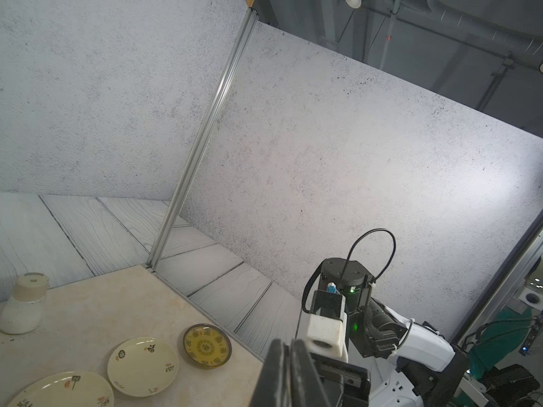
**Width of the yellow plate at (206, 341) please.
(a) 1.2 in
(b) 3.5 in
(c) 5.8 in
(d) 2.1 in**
(c) 5.8 in

